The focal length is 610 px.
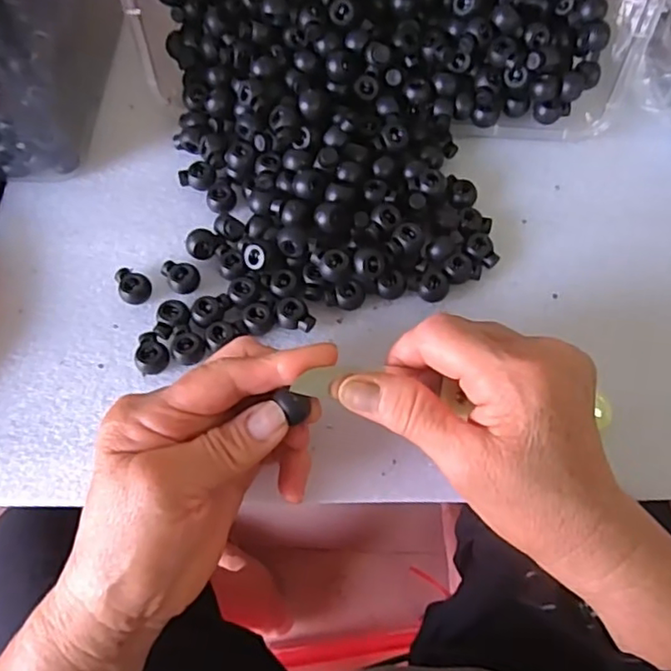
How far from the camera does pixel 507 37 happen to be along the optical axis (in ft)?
1.214

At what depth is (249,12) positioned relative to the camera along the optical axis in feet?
1.228

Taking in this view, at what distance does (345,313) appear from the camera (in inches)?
13.54

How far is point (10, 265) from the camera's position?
35.8 centimetres

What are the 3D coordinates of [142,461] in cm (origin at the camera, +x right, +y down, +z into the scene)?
(-7.6, 5.0, 24.1)

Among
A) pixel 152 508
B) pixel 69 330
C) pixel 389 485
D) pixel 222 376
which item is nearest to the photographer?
pixel 152 508

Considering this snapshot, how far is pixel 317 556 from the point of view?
38.87 inches

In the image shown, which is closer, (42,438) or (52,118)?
(42,438)

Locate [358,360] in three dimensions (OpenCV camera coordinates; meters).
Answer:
(0.013, 0.013, 0.332)

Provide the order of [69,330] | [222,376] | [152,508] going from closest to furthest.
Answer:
1. [152,508]
2. [222,376]
3. [69,330]

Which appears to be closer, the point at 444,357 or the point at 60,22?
the point at 444,357

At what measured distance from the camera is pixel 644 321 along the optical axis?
34.0 cm

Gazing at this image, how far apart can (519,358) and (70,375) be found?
0.232 meters

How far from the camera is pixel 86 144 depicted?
15.58 inches

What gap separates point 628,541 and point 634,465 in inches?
2.65

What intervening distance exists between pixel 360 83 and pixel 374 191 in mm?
72

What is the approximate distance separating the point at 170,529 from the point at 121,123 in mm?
283

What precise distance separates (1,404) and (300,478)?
0.547 ft

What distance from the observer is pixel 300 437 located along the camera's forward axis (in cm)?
28.4

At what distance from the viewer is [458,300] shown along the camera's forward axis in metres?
0.349

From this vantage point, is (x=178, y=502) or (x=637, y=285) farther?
(x=637, y=285)

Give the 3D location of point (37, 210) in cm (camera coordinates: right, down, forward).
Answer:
(-18.4, -7.7, 37.6)
